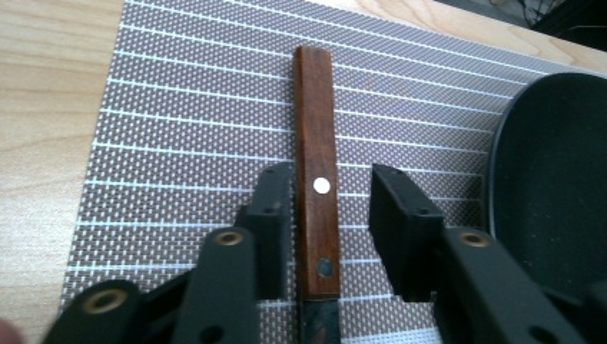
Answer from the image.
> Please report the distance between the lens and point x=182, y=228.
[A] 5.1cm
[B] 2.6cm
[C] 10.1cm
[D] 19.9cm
[C] 10.1cm
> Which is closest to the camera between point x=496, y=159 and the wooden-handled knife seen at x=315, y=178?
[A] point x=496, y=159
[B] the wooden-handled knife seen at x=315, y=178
[B] the wooden-handled knife seen at x=315, y=178
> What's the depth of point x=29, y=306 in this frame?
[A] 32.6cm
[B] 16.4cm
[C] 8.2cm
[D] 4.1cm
[C] 8.2cm
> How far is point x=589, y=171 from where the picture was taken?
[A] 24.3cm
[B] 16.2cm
[B] 16.2cm
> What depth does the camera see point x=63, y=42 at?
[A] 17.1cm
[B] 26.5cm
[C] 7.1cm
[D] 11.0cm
[D] 11.0cm
